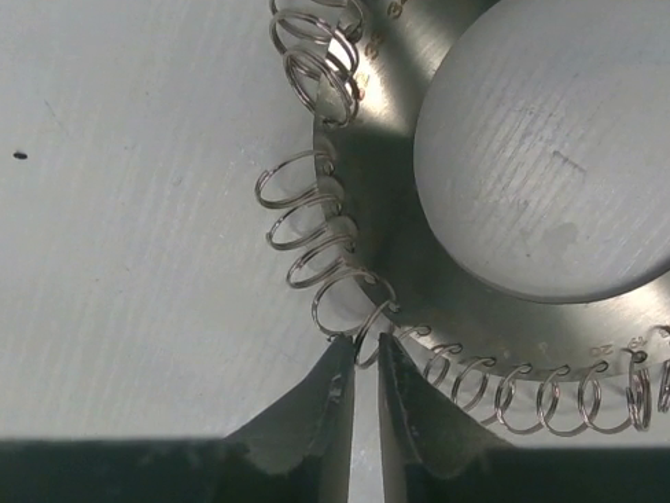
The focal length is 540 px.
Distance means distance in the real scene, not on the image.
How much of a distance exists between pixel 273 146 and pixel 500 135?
2.43 inches

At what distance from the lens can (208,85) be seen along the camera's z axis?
14.9 centimetres

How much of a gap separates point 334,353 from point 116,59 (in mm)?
98

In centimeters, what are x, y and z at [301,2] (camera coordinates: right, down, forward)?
(-0.8, -6.2, 13.8)

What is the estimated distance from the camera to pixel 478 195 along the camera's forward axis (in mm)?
148

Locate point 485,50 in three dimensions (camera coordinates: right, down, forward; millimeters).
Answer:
(38, -51, 136)

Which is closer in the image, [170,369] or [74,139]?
[74,139]

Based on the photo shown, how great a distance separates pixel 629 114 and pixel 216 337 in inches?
5.39

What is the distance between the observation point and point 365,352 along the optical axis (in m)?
0.166

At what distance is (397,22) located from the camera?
13.4cm

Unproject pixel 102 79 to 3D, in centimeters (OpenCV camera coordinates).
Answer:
(-6.3, -4.7, 15.2)

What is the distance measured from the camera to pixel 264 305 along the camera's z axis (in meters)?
0.169

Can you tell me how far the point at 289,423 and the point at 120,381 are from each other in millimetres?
122

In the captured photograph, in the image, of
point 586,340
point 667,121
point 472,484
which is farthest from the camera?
point 586,340

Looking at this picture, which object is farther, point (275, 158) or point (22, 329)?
point (22, 329)

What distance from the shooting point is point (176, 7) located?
0.143 metres

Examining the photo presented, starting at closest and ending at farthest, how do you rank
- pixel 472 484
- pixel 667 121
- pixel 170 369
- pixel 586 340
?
pixel 472 484 → pixel 667 121 → pixel 586 340 → pixel 170 369

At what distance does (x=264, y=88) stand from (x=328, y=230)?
0.042 metres

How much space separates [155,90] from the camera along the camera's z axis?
5.93 inches

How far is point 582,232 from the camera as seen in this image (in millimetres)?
148

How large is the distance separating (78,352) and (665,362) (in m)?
0.189

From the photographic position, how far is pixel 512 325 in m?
0.157

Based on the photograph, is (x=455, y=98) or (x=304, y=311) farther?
(x=304, y=311)
